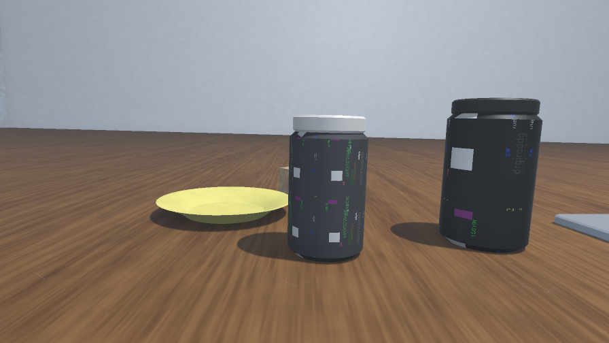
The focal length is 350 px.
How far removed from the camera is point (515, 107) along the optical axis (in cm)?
33.2

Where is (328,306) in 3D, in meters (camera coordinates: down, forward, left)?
(0.092, 0.240, -0.016)

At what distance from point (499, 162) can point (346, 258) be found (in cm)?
17.3

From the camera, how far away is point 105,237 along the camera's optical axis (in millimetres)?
368

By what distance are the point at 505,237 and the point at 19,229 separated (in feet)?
1.680

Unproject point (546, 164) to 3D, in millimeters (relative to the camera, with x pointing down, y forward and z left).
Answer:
(-26, 1298, -896)

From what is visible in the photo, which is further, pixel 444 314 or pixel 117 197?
pixel 117 197

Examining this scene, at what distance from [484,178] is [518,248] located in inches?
3.17

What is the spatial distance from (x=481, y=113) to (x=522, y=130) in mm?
39

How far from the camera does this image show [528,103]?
33.3 cm

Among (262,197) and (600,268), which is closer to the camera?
(600,268)

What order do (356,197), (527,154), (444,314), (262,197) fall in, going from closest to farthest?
(444,314)
(356,197)
(527,154)
(262,197)

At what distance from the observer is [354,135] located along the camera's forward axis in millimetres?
306

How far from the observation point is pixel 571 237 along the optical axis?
1.344 feet

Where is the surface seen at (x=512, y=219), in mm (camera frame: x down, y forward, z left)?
(47, 343, -203)

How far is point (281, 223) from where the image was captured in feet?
1.431

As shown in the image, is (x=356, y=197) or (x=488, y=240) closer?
(x=356, y=197)

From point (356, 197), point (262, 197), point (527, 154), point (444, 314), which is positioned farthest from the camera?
point (262, 197)

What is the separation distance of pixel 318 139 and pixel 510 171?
192 mm

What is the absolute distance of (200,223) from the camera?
1.400ft

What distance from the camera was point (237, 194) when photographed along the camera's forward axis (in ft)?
1.794

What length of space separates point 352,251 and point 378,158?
3.446 ft

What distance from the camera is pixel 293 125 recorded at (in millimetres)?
323
